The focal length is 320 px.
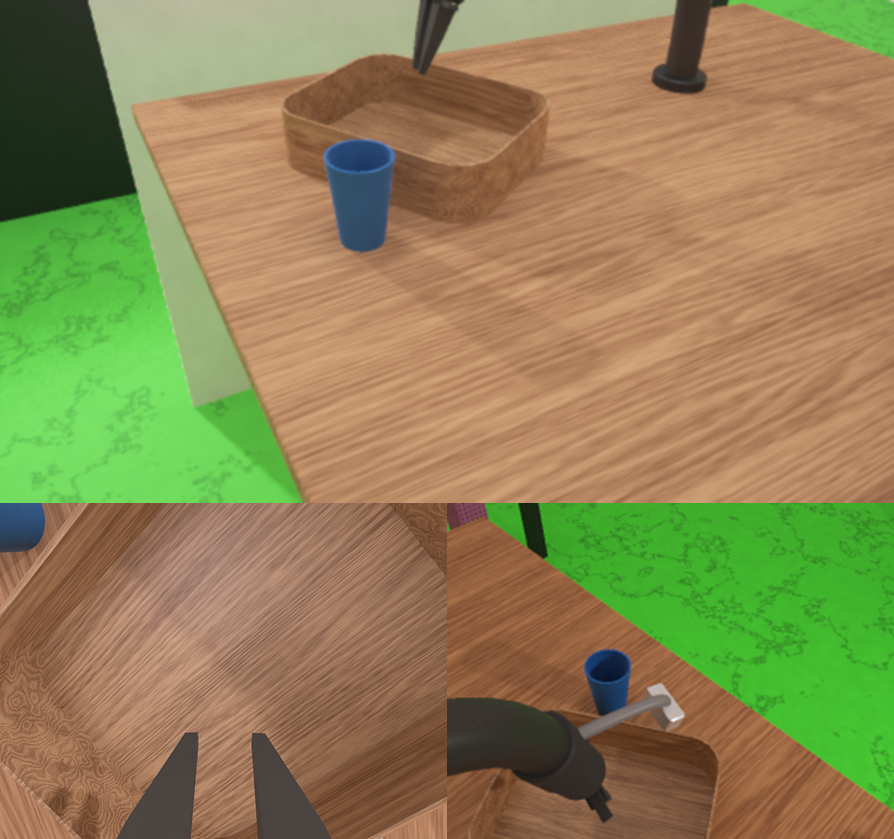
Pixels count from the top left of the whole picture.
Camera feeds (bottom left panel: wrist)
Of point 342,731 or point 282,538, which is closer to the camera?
point 282,538

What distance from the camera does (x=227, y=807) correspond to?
296 millimetres

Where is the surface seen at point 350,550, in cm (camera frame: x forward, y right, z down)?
(22.1, 8.7, -8.2)

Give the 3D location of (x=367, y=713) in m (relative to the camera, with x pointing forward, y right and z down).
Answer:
(0.250, 0.112, 0.033)

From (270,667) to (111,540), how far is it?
0.145 meters

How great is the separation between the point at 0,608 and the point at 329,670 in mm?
223

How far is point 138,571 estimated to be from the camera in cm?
24.9

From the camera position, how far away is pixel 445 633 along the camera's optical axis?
0.225m

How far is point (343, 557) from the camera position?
223 mm

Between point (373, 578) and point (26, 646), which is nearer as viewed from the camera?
point (373, 578)

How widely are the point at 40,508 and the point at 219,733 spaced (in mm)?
226

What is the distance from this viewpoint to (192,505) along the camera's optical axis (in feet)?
0.752

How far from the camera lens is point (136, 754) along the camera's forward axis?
29.6 cm

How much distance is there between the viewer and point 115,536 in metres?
0.216

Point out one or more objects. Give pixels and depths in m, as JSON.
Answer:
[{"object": "bin", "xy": [232, 661], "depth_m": 0.256}]

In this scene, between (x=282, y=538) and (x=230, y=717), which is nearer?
(x=282, y=538)

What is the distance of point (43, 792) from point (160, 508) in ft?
0.725

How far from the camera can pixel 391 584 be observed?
0.222 meters
